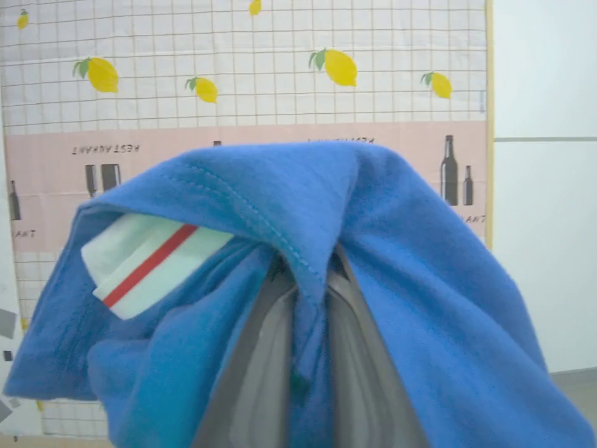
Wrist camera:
The point at column 209, row 96 — depth in centimeters? Just the number.
Answer: 70.6
From this vantage point, how far off is the point at column 99, row 23 in centimeters? Just the number.
Answer: 67.6
What is the depth value of the point at column 66, row 180 in centimeters? Just the number.
Answer: 72.4
Distance of the point at column 211, row 136 relative to the point at column 146, row 140 in centimeters? Just the number.
Answer: 15.7
